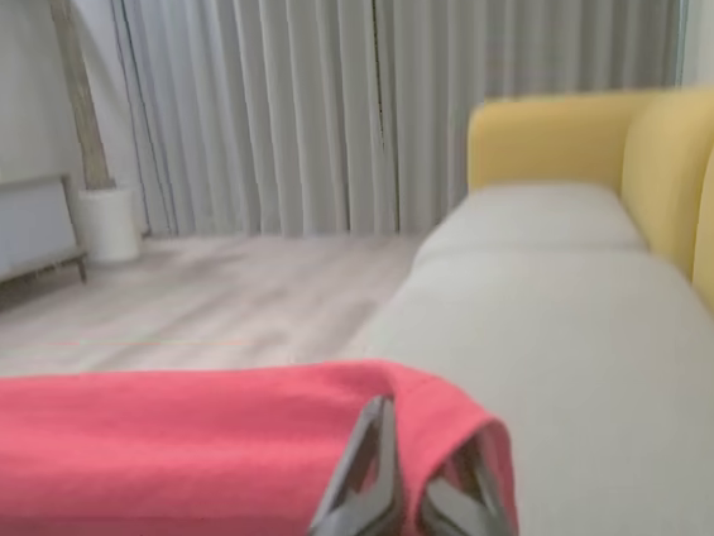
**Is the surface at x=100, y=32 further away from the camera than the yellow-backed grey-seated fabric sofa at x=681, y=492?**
Yes

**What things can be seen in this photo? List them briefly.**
Sofa, curtains, red cloth, gripper, white pot, low cabinet, floor

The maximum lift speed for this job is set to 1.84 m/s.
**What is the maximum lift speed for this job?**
1.84 m/s

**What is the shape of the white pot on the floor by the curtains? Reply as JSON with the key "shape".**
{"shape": "cylindrical"}

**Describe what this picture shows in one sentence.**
A gripper holds a red cloth beside a yellow and grey sofa in a room with long grey curtains and a pale floor.

